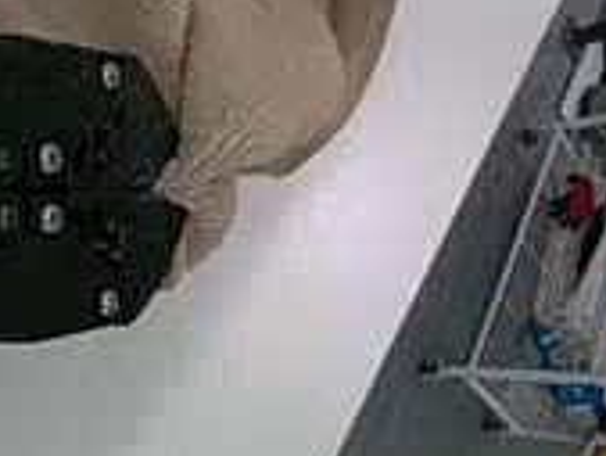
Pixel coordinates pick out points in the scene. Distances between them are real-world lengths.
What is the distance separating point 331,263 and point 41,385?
5.55 inches

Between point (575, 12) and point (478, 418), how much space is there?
1213mm

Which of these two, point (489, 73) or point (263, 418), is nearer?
point (263, 418)

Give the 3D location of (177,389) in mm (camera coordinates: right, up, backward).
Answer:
(-48, -64, -328)

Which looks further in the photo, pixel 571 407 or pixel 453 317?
pixel 453 317

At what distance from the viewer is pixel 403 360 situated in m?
1.57

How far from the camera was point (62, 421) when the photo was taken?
30.0 centimetres

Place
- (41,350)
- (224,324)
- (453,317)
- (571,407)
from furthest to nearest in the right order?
(453,317) → (571,407) → (224,324) → (41,350)

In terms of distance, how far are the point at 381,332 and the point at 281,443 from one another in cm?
7.7

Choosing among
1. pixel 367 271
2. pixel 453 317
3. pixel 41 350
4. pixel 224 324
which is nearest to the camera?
pixel 41 350

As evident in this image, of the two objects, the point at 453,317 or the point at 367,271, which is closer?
the point at 367,271

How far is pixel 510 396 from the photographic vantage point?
5.496 feet

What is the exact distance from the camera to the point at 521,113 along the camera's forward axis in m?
1.93

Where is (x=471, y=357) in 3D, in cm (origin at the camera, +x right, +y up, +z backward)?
(34.6, -26.4, -157.3)

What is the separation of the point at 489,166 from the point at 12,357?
5.318 feet

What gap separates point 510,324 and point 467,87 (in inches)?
53.23

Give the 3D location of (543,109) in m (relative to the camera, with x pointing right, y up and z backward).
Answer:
(0.638, 0.314, -1.988)

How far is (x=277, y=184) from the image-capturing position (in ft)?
1.21

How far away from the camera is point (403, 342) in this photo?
1.58 metres

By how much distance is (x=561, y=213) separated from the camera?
1750 millimetres

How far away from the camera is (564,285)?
1.77 meters

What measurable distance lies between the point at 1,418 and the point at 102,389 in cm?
3.5

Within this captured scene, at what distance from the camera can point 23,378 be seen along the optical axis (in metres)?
0.29
